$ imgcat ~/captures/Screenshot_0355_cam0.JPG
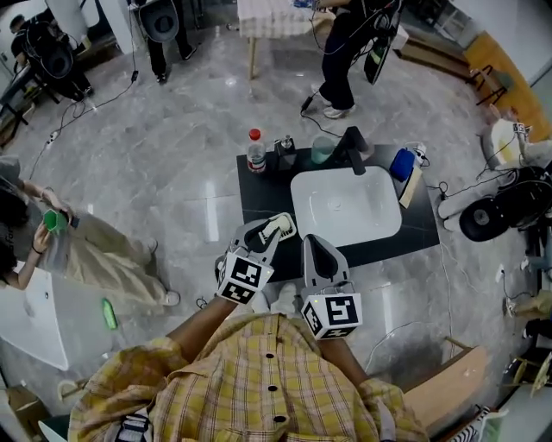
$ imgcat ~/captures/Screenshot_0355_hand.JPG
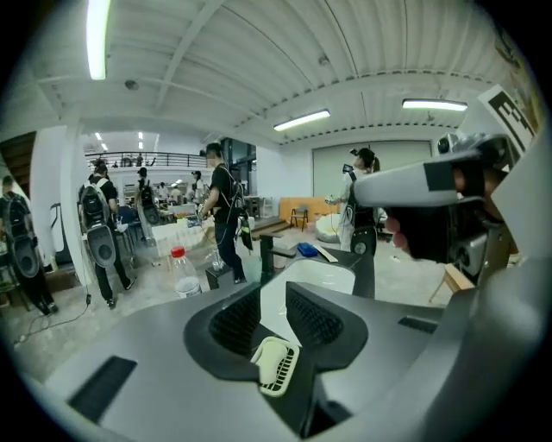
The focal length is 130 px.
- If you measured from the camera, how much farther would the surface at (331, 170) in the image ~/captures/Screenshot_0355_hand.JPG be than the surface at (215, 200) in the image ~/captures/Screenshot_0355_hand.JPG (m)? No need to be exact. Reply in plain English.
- The front-to-back separation from the surface at (215, 200) in the image ~/captures/Screenshot_0355_hand.JPG back to the surface at (331, 170) in the image ~/captures/Screenshot_0355_hand.JPG is 2.9 meters.
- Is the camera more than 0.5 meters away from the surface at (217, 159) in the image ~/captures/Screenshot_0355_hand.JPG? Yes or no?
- yes
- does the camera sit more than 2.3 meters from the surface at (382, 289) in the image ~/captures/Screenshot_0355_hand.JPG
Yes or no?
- no
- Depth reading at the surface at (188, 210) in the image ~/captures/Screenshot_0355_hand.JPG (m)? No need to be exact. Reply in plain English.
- The surface at (188, 210) in the image ~/captures/Screenshot_0355_hand.JPG appears at a camera distance of 3.0 meters.
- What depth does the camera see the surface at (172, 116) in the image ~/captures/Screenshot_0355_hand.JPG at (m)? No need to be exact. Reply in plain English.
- From the lens, the surface at (172, 116) in the image ~/captures/Screenshot_0355_hand.JPG is about 1.7 meters away.
